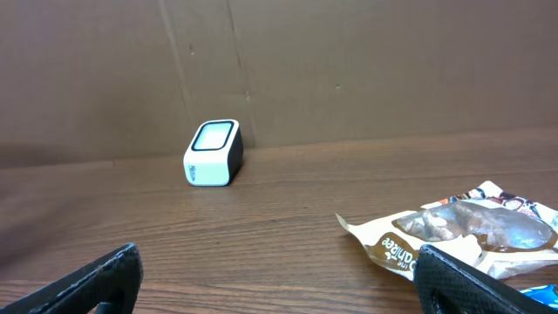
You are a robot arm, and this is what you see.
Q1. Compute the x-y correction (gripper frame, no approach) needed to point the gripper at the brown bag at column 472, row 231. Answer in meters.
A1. 0.200 m to the right, then 0.119 m down

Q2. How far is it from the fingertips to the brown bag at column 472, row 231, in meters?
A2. 0.281 m

